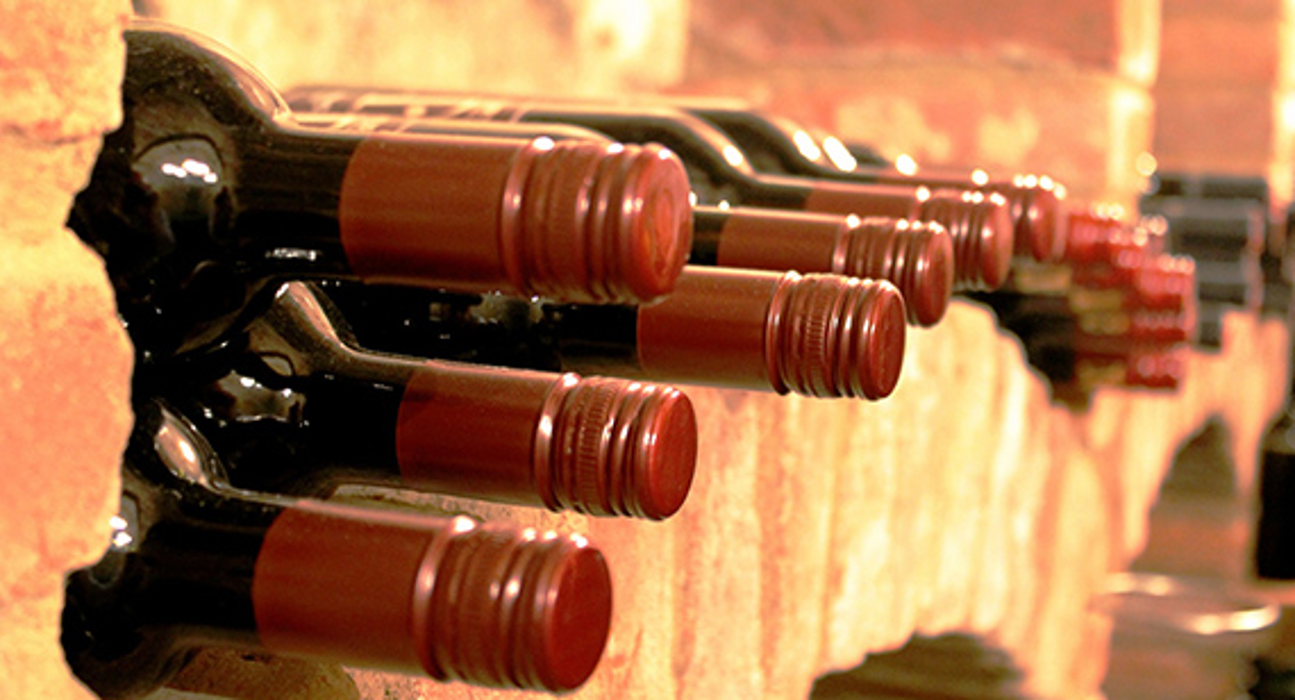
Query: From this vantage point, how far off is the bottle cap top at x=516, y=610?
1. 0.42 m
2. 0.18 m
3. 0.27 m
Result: 1. 0.42 m
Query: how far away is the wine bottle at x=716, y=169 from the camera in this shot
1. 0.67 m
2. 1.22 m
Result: 1. 0.67 m
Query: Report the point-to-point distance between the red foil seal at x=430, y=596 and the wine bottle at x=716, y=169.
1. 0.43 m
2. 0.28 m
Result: 2. 0.28 m
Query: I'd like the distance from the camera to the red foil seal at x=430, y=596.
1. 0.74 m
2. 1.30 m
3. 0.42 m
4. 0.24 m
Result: 3. 0.42 m
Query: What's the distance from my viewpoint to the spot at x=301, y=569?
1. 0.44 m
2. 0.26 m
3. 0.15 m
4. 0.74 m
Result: 1. 0.44 m
